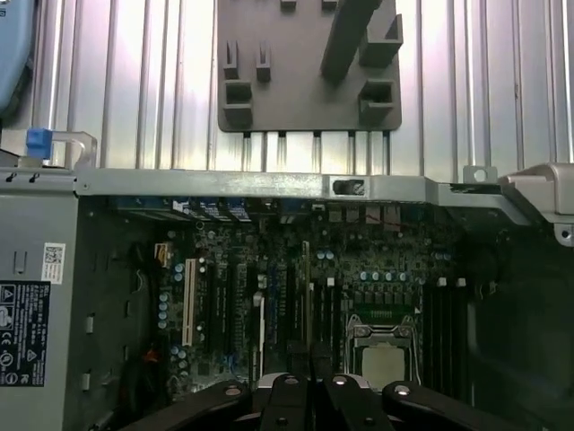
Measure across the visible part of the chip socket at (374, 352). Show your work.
Physical span ≈ 7.6 cm
Edges: (346, 352), (419, 353)
Apparent span = √((419 - 346)² + (353 - 352)²) = 73 px
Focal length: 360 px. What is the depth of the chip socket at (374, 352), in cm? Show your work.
Depth = focal length · physical span / apparent span = 360 · 7.6 / 73 = 37.5 cm
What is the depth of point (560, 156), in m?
0.41
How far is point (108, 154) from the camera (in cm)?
39.5
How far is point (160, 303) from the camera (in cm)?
36.0
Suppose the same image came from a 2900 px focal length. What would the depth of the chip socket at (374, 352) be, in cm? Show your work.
Depth = focal length · physical span / apparent span = 2900 · 7.6 / 73 = 301.9 cm
